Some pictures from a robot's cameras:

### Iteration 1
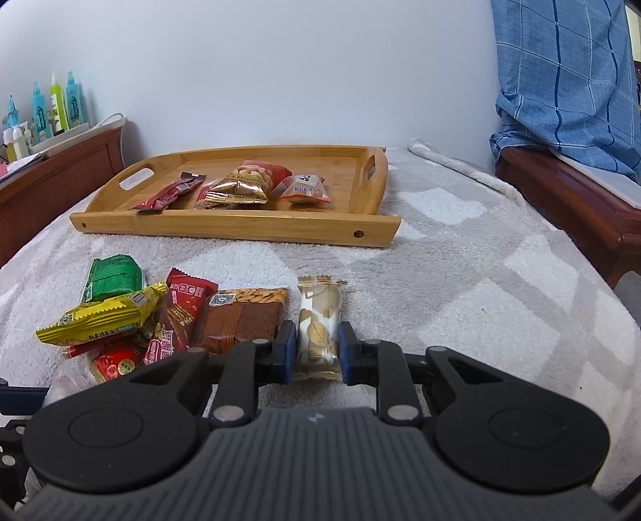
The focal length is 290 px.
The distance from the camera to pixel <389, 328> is 17.6 cm.
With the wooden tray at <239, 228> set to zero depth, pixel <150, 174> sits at 17.4 cm.
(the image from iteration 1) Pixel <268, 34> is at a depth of 52.9 cm.

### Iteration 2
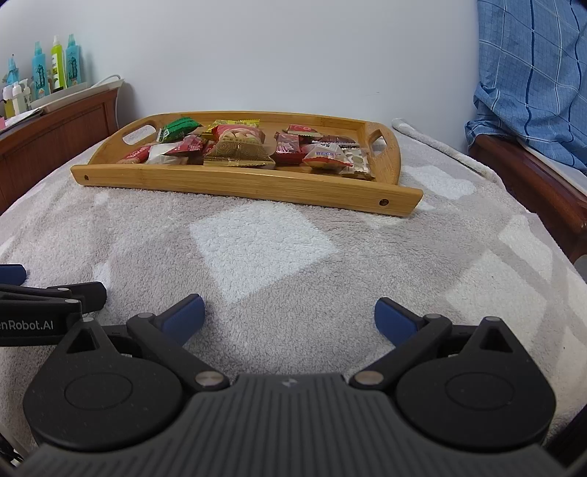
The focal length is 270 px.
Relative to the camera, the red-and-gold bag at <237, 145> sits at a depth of 24.4 cm.
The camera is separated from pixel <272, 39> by 53.1 cm.
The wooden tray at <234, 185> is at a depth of 23.0 cm.
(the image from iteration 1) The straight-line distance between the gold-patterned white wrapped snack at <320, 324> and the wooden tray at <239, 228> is 13.5 cm.
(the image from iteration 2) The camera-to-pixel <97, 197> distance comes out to 24.2 cm.
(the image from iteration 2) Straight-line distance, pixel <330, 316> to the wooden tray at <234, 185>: 13.8 cm.
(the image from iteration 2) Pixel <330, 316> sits 15.2 cm from the camera.
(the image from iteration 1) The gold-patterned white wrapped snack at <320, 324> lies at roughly 14.5 cm from the camera.
